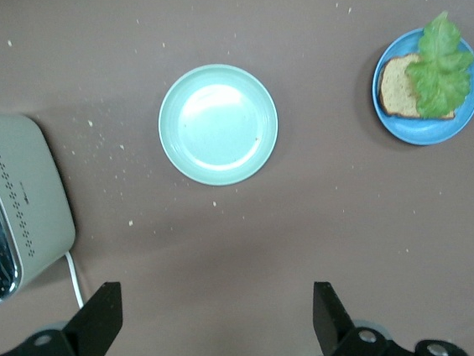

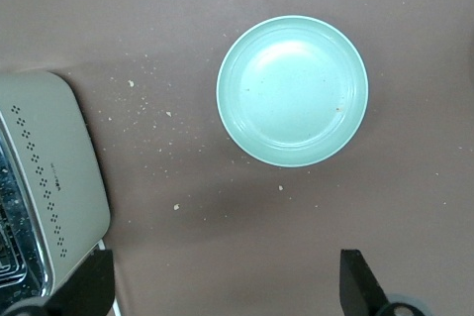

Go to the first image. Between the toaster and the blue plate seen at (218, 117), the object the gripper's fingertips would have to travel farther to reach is the blue plate.
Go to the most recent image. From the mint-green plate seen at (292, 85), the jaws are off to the left as seen in the photo.
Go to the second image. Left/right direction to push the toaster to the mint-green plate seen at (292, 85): right.
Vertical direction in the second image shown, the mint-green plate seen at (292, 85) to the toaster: down.
